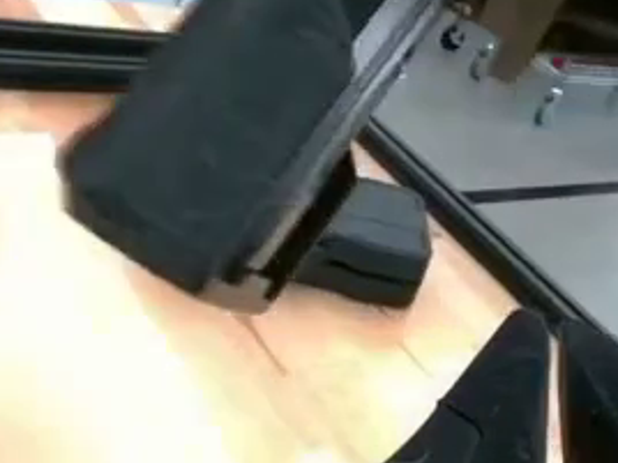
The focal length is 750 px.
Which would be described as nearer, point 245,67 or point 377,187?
point 245,67

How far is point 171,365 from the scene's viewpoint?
1.232ft

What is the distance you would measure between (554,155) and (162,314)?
8.386 feet

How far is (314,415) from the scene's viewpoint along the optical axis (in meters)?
0.366

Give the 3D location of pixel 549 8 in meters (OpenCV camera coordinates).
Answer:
(0.033, -0.031, 0.099)

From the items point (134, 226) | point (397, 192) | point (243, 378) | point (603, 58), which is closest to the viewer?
point (134, 226)

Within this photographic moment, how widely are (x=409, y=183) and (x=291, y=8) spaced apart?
496 millimetres

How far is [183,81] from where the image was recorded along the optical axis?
77 millimetres

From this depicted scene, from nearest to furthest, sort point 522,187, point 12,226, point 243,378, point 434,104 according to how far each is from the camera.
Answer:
point 243,378 < point 12,226 < point 522,187 < point 434,104

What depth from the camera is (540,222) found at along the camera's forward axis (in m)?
2.276

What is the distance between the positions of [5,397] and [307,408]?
12.6 centimetres

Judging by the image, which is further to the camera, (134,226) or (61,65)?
(61,65)

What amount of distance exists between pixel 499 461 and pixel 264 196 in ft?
0.112

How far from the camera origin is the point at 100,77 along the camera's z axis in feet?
1.900

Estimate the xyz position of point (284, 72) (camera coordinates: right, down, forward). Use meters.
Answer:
(-0.002, -0.016, 0.077)

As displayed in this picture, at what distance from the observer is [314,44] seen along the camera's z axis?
3.04 inches

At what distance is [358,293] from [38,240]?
170 mm

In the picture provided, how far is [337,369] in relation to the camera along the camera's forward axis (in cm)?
39.7

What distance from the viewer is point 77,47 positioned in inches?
23.59

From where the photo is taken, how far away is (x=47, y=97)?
21.88 inches

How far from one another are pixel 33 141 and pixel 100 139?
18.00 inches

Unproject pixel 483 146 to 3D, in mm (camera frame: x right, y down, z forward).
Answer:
(625, -308, 2630)

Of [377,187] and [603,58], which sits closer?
[603,58]
